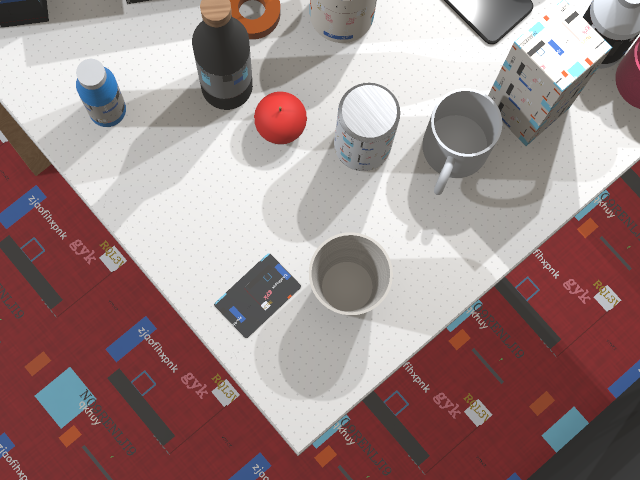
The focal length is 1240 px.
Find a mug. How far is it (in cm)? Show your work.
Pixel: (461, 132)
Endpoints: (427, 127), (487, 157)
Span in the image = √((487 - 427)² + (157 - 127)²) = 67 px
Actual span ≈ 7.3 cm
Distance = focal length · actual span / span in the image = 1240 · 7.3 / 67 = 135.1 cm
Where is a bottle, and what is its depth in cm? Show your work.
Pixel: (222, 56)
Endpoints: (194, 56), (249, 51)
Span in the image = √((249 - 194)² + (56 - 51)²) = 55 px
Actual span ≈ 5.7 cm
Distance = focal length · actual span / span in the image = 1240 · 5.7 / 55 = 128.5 cm
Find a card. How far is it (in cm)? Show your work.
Pixel: (257, 295)
Endpoints: (230, 321), (285, 269)
Span in the image = √((285 - 230)² + (321 - 269)²) = 76 px
Actual span ≈ 8.5 cm
Distance = focal length · actual span / span in the image = 1240 · 8.5 / 76 = 138.7 cm
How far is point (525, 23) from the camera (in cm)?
145.7
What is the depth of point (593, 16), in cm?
135.5
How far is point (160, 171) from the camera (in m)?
1.408
